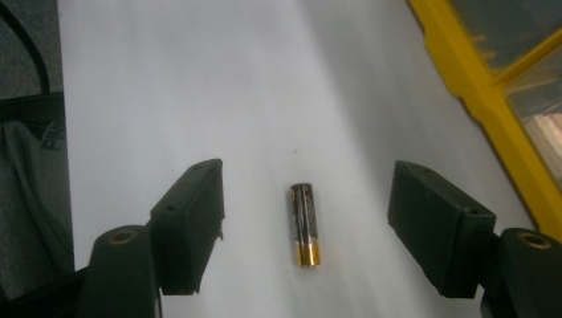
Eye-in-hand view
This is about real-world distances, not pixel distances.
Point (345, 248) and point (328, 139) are 3 inches apart.
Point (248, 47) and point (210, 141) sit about 3 inches from each other.
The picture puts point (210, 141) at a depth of 8 inches.
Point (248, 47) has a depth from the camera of 9 inches.
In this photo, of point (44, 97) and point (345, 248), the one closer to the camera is point (345, 248).
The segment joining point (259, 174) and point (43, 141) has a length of 9 inches.
